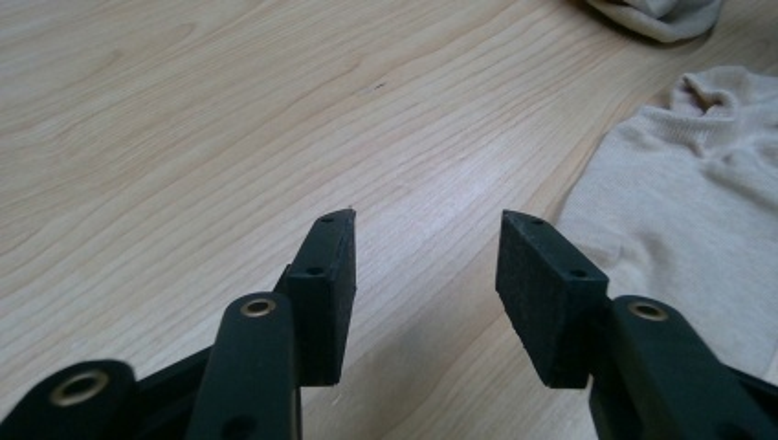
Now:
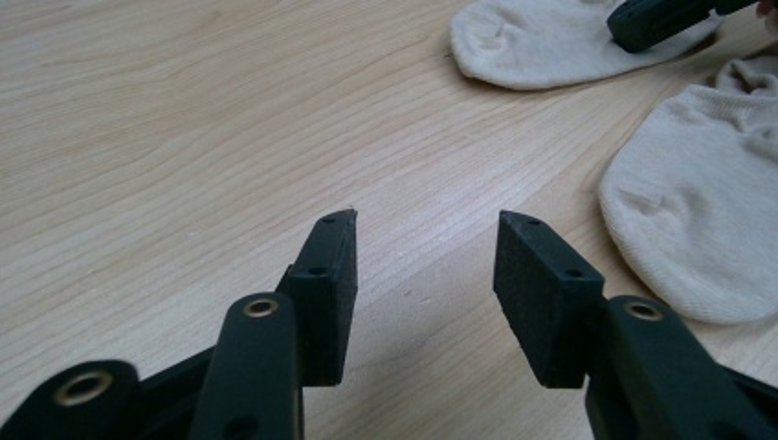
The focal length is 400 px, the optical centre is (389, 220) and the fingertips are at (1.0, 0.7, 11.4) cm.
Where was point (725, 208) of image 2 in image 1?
[690, 257]
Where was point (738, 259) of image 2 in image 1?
[708, 322]
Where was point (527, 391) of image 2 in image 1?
out of view
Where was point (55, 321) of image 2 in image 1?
out of view
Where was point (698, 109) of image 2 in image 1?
[652, 133]
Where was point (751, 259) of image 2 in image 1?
[721, 320]
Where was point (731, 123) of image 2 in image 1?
[688, 148]
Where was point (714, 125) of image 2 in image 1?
[671, 150]
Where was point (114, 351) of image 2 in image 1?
out of view
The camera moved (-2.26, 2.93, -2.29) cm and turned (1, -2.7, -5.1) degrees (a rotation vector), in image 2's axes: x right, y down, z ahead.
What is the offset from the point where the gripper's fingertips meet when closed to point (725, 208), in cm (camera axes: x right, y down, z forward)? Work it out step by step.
In image 1: (690, 257)
Lens distortion: small
Corrected for the turn = (690, 257) rotated by (-1, 2.7, 5.1) degrees = (716, 294)
Disparity in y = 294 - 208 = 86 px
Pixels from centre = 294 - 220 = 74 px
Depth = (focal length · move down - pixels from centre · move ahead) / disparity = (400 · 2.93 - 74 · (-2.29)) / 86 = (1172 - (-169.46)) / 86 = 1341.46 / 86 = 15.6 cm
Right of the camera ≈ 13.3 cm
Down from the camera ≈ -0.5 cm
Offset = (right, down, depth) - fingertips = (13.3, -0.5, 15.6) - (1.0, 0.7, 11.4) = (12.3, -1.2, 4.2) cm
Between the fingers? no
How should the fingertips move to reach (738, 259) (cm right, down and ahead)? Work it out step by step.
In image 1: (708, 322)
Lens distortion: small
Corrected for the turn = (708, 322) rotated by (-1, 2.7, 5.1) degrees = (731, 364)
Disparity in y = 364 - 259 = 105 px
Pixels from centre = 364 - 220 = 144 px
Depth = (focal length · move down - pixels from centre · move ahead) / disparity = (400 · 2.93 - 144 · (-2.29)) / 105 = (1172 - (-329.76)) / 105 = 1501.76 / 105 = 14.3 cm
Right of the camera = (x - centre x) · depth / focal length = (738 - 389) · 14.3 / 400 = 12.5 cm
Down from the camera = (y - centre y) · depth / focal length = (259 - 220) · 14.3 / 400 = 1.4 cm
Offset = (right, down, depth) - fingertips = (12.5, 1.4, 14.3) - (1.0, 0.7, 11.4) = (11.5, 0.7, 2.9) cm
Between the fingers? no
